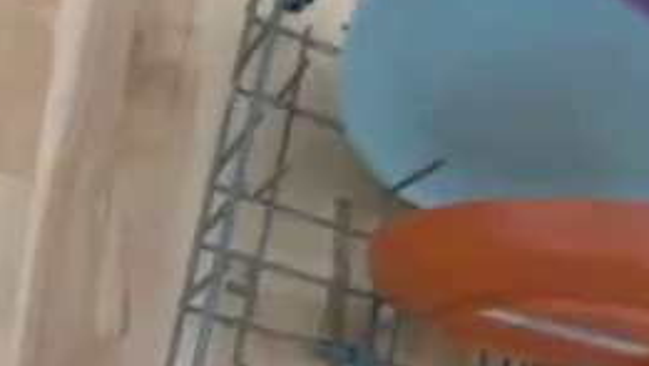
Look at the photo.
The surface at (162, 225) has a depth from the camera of 17.7 inches.
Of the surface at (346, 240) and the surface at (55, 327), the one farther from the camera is the surface at (346, 240).
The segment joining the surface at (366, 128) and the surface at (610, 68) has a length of 4.4 inches.
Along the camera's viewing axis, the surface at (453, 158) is 17.1 inches out.
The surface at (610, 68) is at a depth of 15.5 inches.
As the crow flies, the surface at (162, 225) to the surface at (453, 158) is 6.4 inches.
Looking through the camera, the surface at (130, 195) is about 17.7 inches away.
